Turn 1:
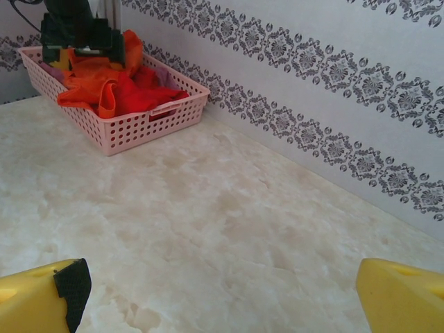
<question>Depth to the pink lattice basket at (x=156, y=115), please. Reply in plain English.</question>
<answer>About 49.7 centimeters from the camera.</answer>
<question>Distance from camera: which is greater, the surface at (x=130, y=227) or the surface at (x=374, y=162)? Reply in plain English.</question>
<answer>The surface at (x=374, y=162) lies farther out.</answer>
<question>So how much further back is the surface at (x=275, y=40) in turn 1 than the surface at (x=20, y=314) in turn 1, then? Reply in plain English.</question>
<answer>44.3 centimeters more distance.</answer>
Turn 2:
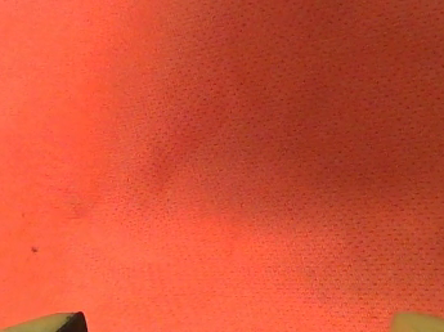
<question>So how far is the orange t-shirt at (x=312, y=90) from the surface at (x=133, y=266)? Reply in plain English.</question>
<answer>About 7.4 centimeters, straight-line.</answer>
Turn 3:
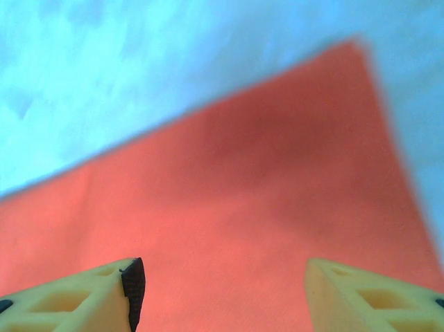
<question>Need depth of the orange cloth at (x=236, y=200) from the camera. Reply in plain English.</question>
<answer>Its depth is about 14.5 centimeters.</answer>
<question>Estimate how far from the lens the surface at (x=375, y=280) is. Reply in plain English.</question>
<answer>I'd say 7.2 centimeters.</answer>
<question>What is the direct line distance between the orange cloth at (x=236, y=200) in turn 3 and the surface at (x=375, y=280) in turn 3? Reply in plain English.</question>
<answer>roughly 8.1 centimeters</answer>
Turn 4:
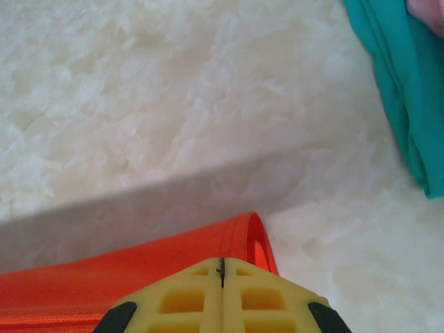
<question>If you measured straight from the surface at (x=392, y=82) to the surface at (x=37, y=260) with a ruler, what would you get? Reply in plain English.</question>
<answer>Estimated: 32.5 centimeters.</answer>
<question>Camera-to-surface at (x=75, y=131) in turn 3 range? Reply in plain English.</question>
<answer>I'd say 18.9 centimeters.</answer>
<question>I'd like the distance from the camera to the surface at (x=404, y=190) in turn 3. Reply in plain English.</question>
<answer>It's about 11.8 centimeters away.</answer>
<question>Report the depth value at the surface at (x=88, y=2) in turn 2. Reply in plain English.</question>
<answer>Maybe 15.0 centimeters.</answer>
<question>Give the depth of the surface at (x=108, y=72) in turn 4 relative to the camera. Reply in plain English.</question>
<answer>About 27.6 centimeters from the camera.</answer>
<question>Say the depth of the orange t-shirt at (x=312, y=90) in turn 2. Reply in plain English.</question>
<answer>The depth is 12.1 centimeters.</answer>
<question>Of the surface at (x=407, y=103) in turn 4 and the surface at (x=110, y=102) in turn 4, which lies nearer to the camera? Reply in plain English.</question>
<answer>The surface at (x=407, y=103) in turn 4.</answer>
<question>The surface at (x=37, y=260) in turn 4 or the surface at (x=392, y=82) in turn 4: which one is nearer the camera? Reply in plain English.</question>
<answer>The surface at (x=392, y=82) in turn 4 is nearer the lens.</answer>
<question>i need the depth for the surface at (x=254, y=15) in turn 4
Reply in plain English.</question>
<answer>I'd say 24.0 centimeters.</answer>
